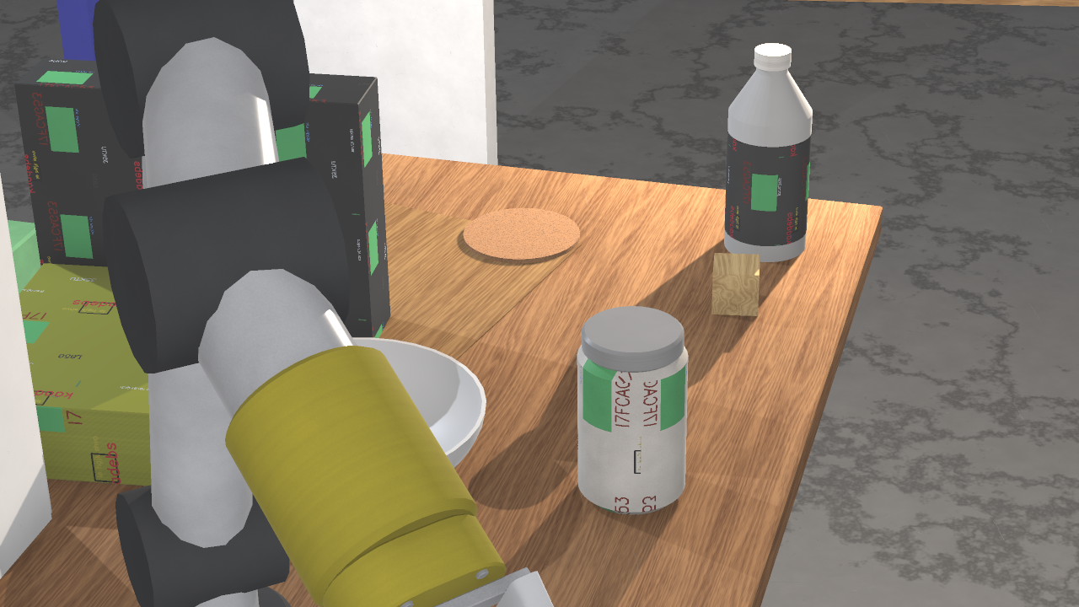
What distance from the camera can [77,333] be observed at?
1.49m

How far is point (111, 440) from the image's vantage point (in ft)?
4.59

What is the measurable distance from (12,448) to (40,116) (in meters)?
0.33

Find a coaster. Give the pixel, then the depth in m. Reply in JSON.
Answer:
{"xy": [521, 235], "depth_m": 1.746}

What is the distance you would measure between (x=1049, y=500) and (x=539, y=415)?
57.08 inches

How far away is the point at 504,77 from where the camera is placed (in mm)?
4152

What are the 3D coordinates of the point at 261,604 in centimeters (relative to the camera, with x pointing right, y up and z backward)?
(-16.9, -18.3, -123.2)

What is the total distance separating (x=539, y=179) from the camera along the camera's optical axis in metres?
1.86

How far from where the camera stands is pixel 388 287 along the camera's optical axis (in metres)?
1.61

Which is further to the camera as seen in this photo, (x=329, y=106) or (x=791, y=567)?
(x=791, y=567)

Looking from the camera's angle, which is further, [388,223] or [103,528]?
[388,223]

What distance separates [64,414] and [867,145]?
2629 mm

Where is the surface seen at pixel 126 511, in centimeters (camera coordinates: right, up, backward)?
(-23.7, -12.0, -116.4)

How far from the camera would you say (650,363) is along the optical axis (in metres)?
1.32

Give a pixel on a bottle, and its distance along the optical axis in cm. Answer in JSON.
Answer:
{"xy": [768, 161], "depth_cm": 166.2}

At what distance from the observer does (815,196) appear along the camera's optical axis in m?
3.62

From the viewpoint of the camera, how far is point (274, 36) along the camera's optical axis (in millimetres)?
933

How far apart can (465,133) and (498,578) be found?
2333 millimetres

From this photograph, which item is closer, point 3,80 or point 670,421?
point 670,421
